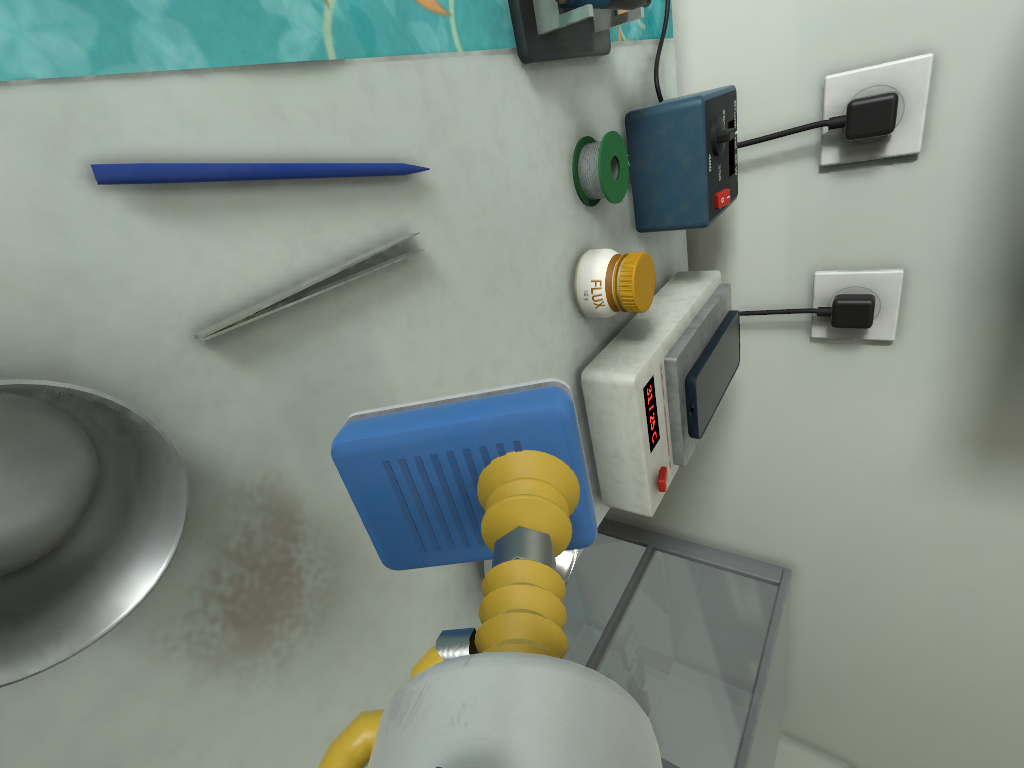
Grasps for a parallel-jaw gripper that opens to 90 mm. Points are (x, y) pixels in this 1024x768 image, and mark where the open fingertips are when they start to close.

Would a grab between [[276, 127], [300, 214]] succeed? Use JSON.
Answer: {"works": true}

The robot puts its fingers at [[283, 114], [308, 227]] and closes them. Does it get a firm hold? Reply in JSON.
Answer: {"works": true}

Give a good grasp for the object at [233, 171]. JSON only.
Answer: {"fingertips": [[289, 134], [306, 207]]}

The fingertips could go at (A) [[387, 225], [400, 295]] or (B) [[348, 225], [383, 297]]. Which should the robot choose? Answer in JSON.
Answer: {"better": "B", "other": "off_balance"}

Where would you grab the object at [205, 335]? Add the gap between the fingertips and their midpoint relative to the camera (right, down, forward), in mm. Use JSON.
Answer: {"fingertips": [[299, 252], [326, 316]], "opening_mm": 30, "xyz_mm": [-88, -44, 224]}

